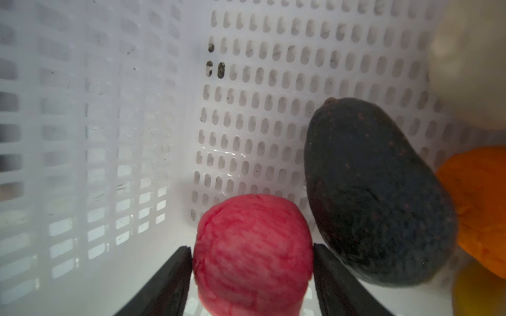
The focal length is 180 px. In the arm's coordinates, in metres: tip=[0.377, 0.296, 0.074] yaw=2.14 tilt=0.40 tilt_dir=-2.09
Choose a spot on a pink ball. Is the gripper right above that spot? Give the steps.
Pink ball: pixel (253, 254)
Where the gripper would land: (248, 254)
Offset right in the picture: about 0.005 m
Offset up in the picture: about 0.008 m
Picture right, in the arm's axes = (cos(yaw), sin(yaw)) = (cos(2.14), sin(2.14)) = (-0.539, 0.842)
Picture up, in the arm's axes = (-sin(yaw), cos(yaw)) = (-0.842, -0.539)
Move = offset right * picture right + offset up * picture up = 0.005 * (-0.539, 0.842) + 0.008 * (-0.842, -0.539) = (-0.009, 0.000) m
New position = tip + move = (0.377, 0.296) + (-0.009, 0.000) = (0.368, 0.296) m
Distance to move = sqrt((-0.009)^2 + 0.000^2) = 0.009 m
Lined up (within 0.02 m)? 0.009 < 0.02, so yes
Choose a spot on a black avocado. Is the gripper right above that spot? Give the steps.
Black avocado: pixel (377, 197)
Where the gripper would land: (248, 254)
Offset right in the picture: about 0.057 m
Offset up in the picture: about 0.035 m
Picture right, in the arm's axes = (cos(yaw), sin(yaw)) = (cos(2.14), sin(2.14)) = (-0.539, 0.842)
Picture up, in the arm's axes = (-sin(yaw), cos(yaw)) = (-0.842, -0.539)
Move = offset right * picture right + offset up * picture up = 0.057 * (-0.539, 0.842) + 0.035 * (-0.842, -0.539) = (-0.060, 0.029) m
New position = tip + move = (0.377, 0.296) + (-0.060, 0.029) = (0.317, 0.325) m
Distance to move = sqrt((-0.060)^2 + 0.029^2) = 0.067 m
Lined up (within 0.02 m)? 0.067 >= 0.02, so no
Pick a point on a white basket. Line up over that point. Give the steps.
White basket: pixel (110, 136)
Where the gripper would land: (248, 254)
Offset right in the picture: about -0.074 m
Offset up in the picture: about 0.058 m
Picture right, in the arm's axes = (cos(yaw), sin(yaw)) = (cos(2.14), sin(2.14)) = (-0.539, 0.842)
Picture up, in the arm's axes = (-sin(yaw), cos(yaw)) = (-0.842, -0.539)
Move = offset right * picture right + offset up * picture up = -0.074 * (-0.539, 0.842) + 0.058 * (-0.842, -0.539) = (-0.009, -0.094) m
New position = tip + move = (0.377, 0.296) + (-0.009, -0.094) = (0.368, 0.202) m
Distance to move = sqrt((-0.009)^2 + (-0.094)^2) = 0.094 m
Lined up already (within 0.02 m)? 0.094 >= 0.02, so no
